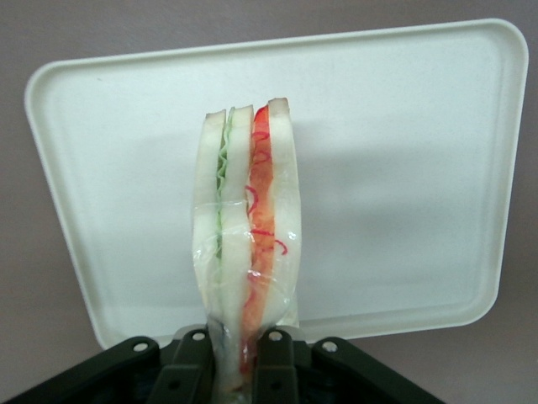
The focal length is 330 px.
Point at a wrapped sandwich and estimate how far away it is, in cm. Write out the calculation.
Pixel: (245, 236)
Edges: (192, 251), (300, 251)
Span in the image = 300 − 192 = 108 px
Actual span ≈ 4.7 cm
Distance = focal length × actual span / span in the image = 330 × 4.7 / 108 = 14.4 cm
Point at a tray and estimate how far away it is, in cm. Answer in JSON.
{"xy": [403, 127], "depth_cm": 26.6}
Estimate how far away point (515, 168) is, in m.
0.281
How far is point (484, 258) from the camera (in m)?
0.306
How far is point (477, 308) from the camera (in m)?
0.320
